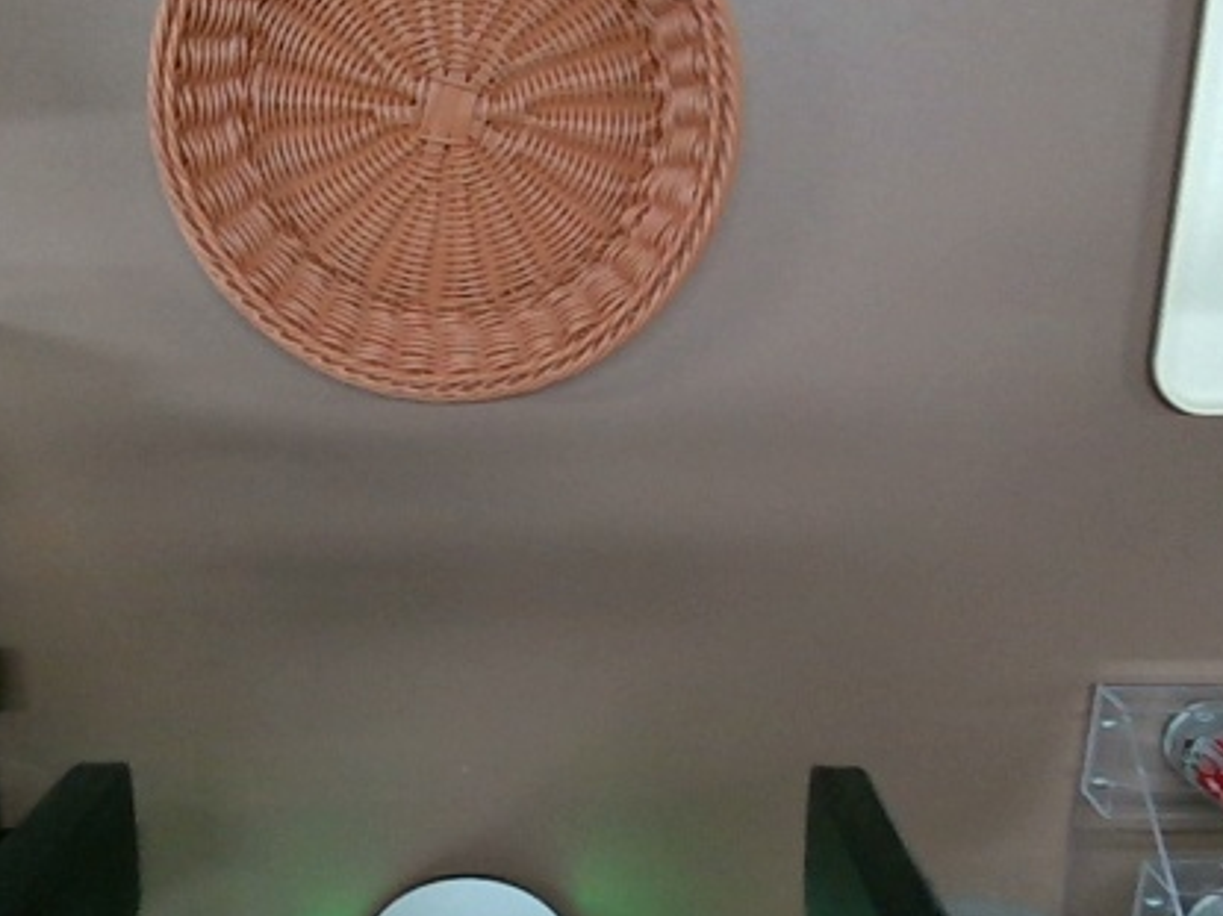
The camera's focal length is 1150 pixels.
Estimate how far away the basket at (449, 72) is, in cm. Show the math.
Actual size: about 28.8 cm
Opposite edges: (151, 94), (738, 94)
Size in pixels = 738 - 151 = 587 px
Depth = focal length * actual size / size in pixels = 1150 * 28.8 / 587 = 56.4 cm
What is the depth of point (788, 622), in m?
0.704
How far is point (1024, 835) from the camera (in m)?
0.750
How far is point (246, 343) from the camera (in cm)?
64.7
